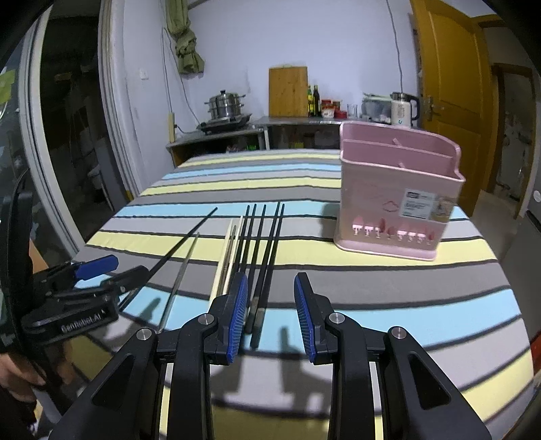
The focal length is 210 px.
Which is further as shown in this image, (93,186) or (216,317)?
(93,186)

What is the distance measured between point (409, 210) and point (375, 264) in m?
0.07

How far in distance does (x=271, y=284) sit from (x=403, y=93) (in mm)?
1378

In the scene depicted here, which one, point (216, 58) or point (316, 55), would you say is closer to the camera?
point (316, 55)

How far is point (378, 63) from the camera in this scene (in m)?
1.07

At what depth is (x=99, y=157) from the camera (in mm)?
1438

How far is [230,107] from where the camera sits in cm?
125.1

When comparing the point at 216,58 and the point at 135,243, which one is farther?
the point at 216,58

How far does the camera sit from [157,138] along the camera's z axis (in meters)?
1.19

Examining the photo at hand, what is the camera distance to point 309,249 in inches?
9.67

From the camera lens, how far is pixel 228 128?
1242mm

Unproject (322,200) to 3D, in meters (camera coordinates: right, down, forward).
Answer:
(0.090, -0.045, 0.344)

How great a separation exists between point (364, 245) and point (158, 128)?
1471mm

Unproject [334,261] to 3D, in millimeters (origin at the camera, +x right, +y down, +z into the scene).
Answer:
(74, 39, 225)

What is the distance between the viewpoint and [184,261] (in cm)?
25.2

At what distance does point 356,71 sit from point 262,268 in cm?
169.6

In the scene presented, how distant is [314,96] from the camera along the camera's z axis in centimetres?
132.5
